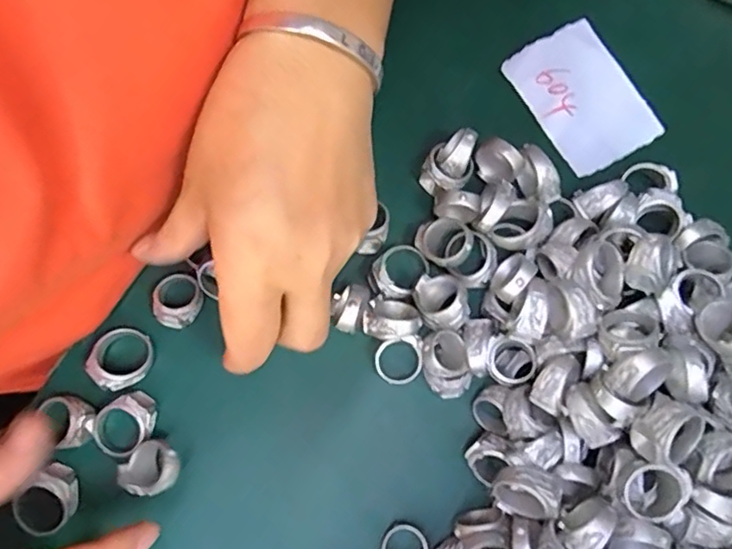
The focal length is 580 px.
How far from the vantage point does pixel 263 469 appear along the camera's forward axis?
28.4cm

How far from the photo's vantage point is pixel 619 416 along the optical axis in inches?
9.41

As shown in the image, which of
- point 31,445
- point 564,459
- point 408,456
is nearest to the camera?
point 31,445

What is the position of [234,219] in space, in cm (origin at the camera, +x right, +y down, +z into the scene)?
(-4.5, -1.9, 20.1)

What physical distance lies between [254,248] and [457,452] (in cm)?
15.3

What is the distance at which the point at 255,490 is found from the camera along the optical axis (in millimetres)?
282

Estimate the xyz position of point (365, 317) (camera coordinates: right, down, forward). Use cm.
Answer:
(0.0, 2.0, 28.0)

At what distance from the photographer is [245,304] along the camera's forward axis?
210 mm

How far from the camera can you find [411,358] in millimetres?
282

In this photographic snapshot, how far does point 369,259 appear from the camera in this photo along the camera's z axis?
0.969 feet

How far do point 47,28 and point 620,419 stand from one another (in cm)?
24.7

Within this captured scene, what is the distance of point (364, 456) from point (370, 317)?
6.8 centimetres

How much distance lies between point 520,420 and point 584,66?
19.3 centimetres

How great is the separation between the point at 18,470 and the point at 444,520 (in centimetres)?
18.4

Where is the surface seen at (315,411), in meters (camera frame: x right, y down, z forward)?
(-0.025, 0.067, 0.287)

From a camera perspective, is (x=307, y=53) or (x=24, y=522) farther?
(x=24, y=522)

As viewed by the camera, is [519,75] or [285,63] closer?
[285,63]

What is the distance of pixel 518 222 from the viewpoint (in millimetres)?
292

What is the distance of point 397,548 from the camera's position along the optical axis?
27.0 cm

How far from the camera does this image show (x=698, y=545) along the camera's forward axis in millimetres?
236

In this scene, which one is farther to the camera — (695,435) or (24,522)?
(24,522)

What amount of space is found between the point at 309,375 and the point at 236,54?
15.3cm

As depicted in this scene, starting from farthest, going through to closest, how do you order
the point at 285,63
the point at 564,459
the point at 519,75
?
the point at 519,75 → the point at 564,459 → the point at 285,63
